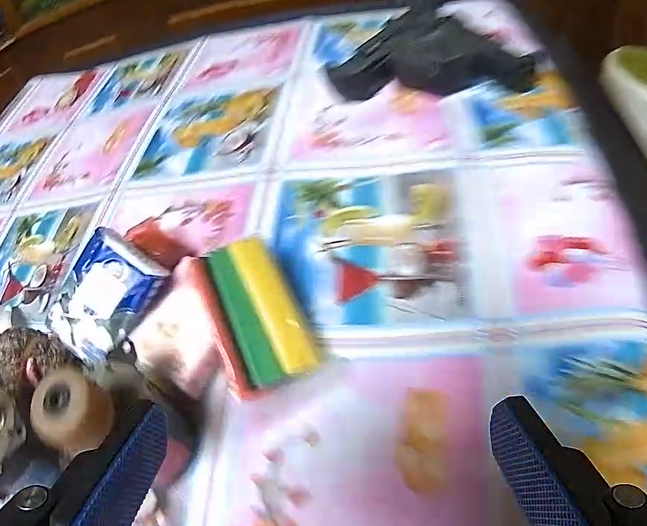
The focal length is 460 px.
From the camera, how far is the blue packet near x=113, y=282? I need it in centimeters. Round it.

27 centimeters

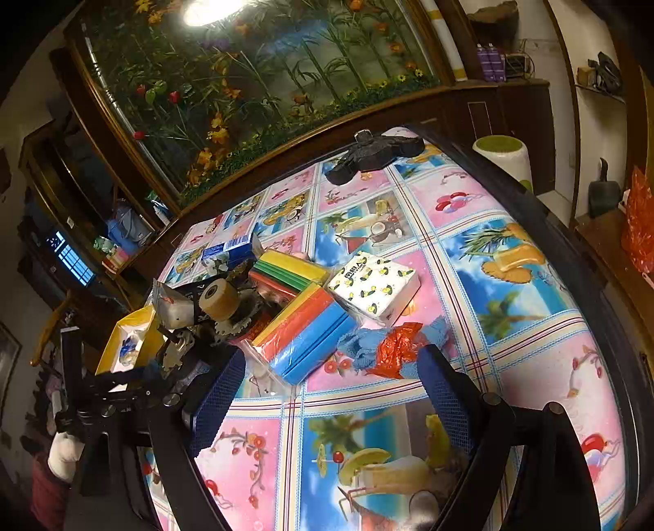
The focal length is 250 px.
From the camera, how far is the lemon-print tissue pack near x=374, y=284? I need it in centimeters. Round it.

21 centimeters

